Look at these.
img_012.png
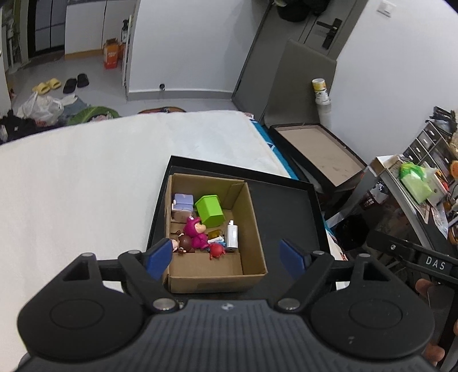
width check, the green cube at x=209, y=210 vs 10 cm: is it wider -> no
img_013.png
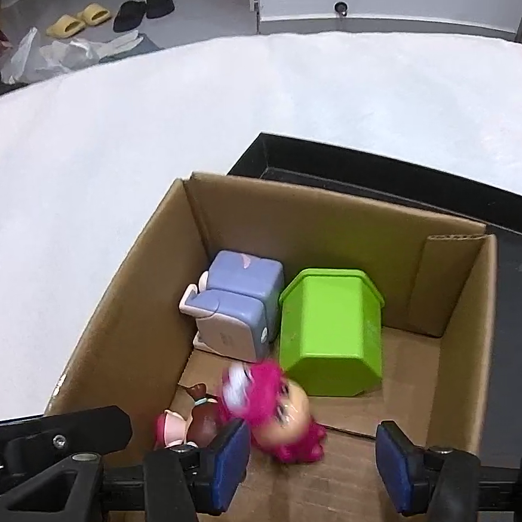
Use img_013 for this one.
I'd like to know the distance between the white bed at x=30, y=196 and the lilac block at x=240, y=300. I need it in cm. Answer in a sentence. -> From the white bed at x=30, y=196 to the lilac block at x=240, y=300 it is 27 cm.
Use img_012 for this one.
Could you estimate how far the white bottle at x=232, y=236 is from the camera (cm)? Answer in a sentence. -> Seen from the camera, the white bottle at x=232, y=236 lies at a depth of 39 cm.
